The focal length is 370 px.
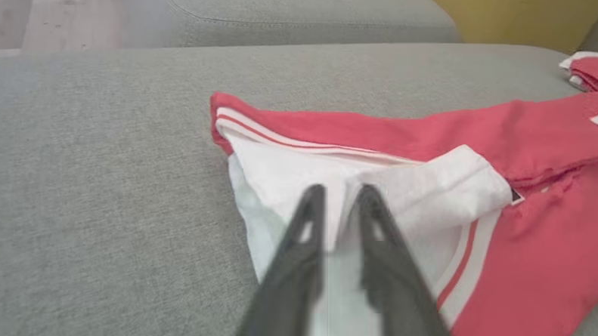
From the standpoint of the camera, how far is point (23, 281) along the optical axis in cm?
15.5

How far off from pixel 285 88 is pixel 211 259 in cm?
16.3

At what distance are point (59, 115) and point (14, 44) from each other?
1.022 m

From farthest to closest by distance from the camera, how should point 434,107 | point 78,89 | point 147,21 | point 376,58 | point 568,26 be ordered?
point 568,26, point 147,21, point 376,58, point 434,107, point 78,89

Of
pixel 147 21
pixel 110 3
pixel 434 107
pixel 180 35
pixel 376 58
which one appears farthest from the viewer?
pixel 110 3

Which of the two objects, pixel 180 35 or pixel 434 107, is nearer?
pixel 434 107

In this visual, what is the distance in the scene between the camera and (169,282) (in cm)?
16.2

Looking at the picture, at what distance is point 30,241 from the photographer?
169 mm

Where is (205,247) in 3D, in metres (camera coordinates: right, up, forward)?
(-0.043, -0.037, 0.177)

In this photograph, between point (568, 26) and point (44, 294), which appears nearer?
point (44, 294)

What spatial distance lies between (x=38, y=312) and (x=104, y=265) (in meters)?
0.027

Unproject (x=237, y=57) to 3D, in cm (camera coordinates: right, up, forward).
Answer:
(-5.4, 9.9, 33.7)

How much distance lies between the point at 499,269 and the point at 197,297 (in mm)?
144

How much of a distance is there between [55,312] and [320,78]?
24.3 centimetres

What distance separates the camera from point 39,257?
0.536ft

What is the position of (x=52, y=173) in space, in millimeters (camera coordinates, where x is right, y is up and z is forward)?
(-125, -3, 199)

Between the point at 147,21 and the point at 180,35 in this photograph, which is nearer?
the point at 180,35

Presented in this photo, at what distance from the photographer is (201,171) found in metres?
0.211

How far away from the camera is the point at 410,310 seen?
6.4 cm

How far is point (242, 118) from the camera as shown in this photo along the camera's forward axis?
7.49 inches

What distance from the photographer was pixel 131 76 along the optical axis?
287mm

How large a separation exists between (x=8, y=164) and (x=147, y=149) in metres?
0.066

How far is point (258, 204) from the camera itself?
0.154m
